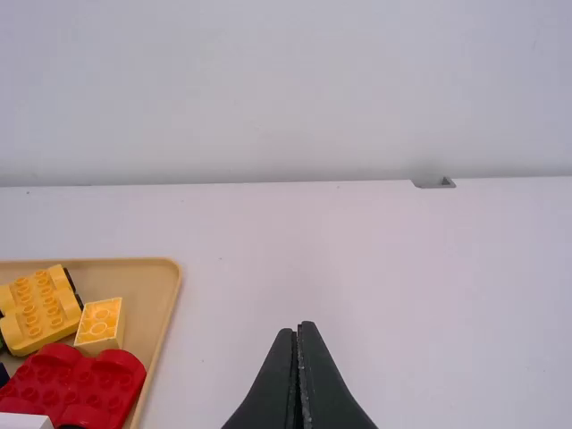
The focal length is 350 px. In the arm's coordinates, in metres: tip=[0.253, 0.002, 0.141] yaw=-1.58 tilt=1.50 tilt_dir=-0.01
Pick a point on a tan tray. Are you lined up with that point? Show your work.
Tan tray: pixel (141, 284)
Going straight down, the gripper lands: below the picture
Error right in the picture ~ -0.161 m
Error up in the picture ~ 0.217 m
Picture right, in the arm's axes = (cos(yaw), sin(yaw)) = (cos(-1.58), sin(-1.58)) = (-0.009, -1.000)
Picture up, in the arm's axes = (-sin(yaw), cos(yaw)) = (1.000, -0.009)
Move = error right * picture right + error up * picture up = -0.161 * (-0.009, -1.000) + 0.217 * (1.000, -0.009) = (0.218, 0.159) m
Target = tip + move = (0.253, 0.002) + (0.218, 0.159) = (0.471, 0.161) m
Length of the move = sqrt(0.218**2 + 0.159**2) = 0.270 m
Lined up (within 0.02 m)? 0.270 >= 0.02, so no
